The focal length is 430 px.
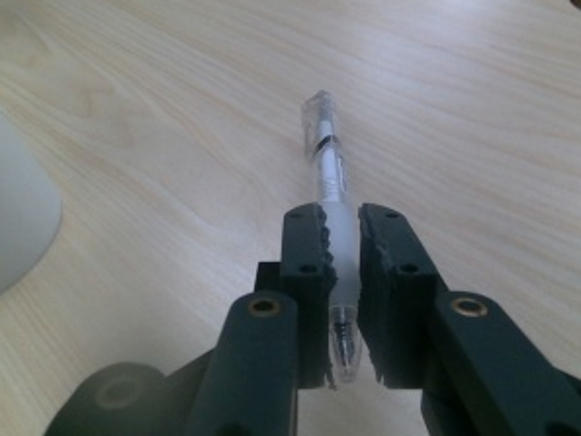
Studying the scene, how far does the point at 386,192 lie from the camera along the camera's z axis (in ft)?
0.612

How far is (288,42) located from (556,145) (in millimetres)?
166

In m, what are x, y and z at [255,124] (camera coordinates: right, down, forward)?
(-0.018, -0.049, 0.222)

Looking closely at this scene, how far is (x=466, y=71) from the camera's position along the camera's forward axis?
9.24 inches

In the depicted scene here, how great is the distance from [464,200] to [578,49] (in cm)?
14.1

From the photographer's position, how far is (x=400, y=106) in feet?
0.725

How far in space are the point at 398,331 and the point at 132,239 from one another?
138 mm

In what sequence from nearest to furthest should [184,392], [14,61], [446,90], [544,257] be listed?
1. [184,392]
2. [544,257]
3. [446,90]
4. [14,61]

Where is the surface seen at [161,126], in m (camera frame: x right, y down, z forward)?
(-0.069, -0.049, 0.228)

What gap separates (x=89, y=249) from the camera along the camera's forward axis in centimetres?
18.2

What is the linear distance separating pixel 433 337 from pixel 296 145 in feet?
0.497

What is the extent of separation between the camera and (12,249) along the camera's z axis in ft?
0.548

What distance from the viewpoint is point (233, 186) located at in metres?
0.197

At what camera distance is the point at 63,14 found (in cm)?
32.2

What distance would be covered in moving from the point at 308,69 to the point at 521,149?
12.4 cm

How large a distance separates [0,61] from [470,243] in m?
0.313

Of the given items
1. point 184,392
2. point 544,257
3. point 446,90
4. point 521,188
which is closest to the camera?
point 184,392

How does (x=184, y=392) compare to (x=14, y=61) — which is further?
(x=14, y=61)

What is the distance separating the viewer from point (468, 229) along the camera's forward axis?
17.1 cm

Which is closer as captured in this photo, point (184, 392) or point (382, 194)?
point (184, 392)

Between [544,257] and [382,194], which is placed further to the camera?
[382,194]

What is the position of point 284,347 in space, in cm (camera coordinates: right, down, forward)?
(-0.1, 1.9, 6.1)

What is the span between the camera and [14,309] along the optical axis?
0.168m
